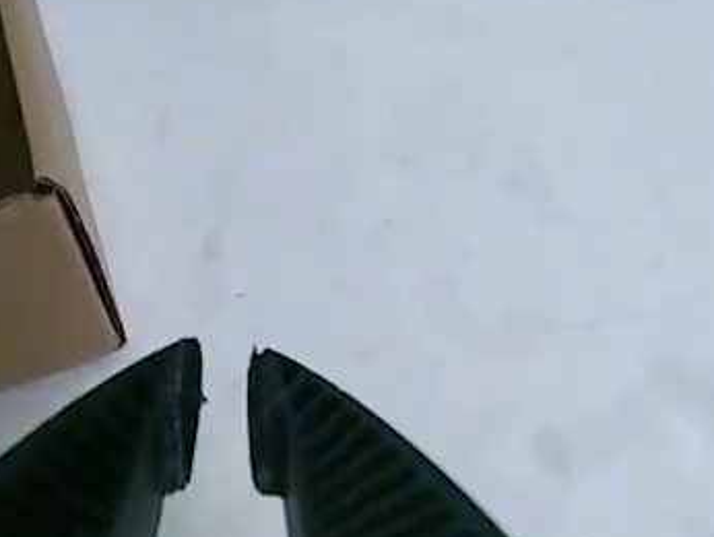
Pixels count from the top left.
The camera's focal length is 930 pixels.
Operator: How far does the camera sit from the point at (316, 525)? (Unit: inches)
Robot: 4.1
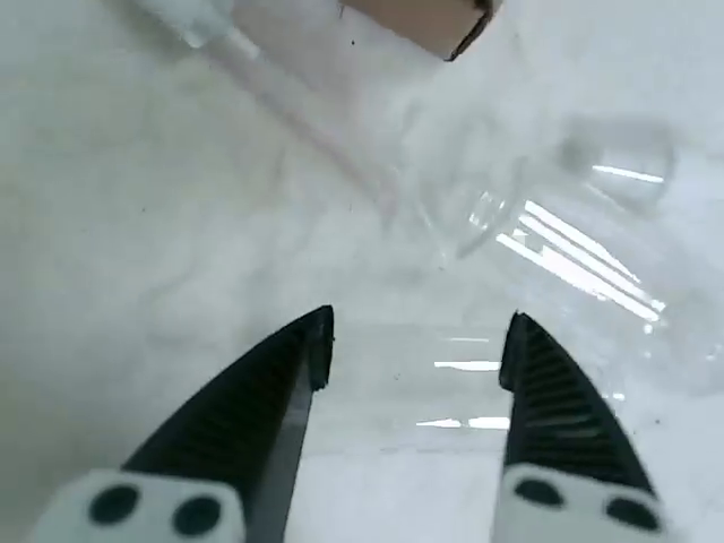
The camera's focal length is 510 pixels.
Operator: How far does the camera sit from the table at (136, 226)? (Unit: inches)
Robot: 7.1
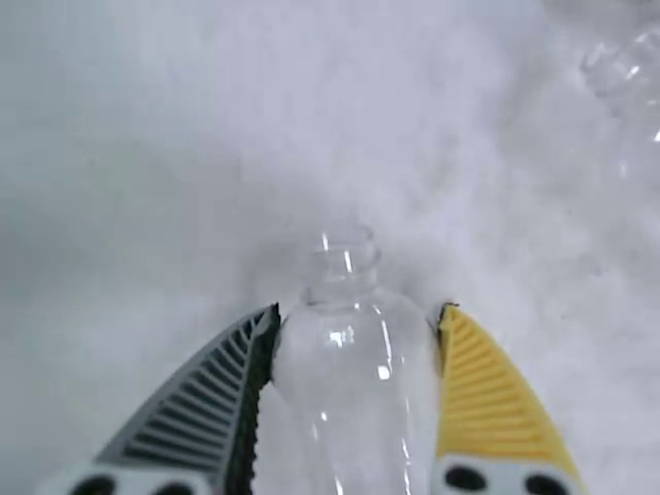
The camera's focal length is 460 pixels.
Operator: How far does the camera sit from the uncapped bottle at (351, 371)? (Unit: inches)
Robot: 5.1
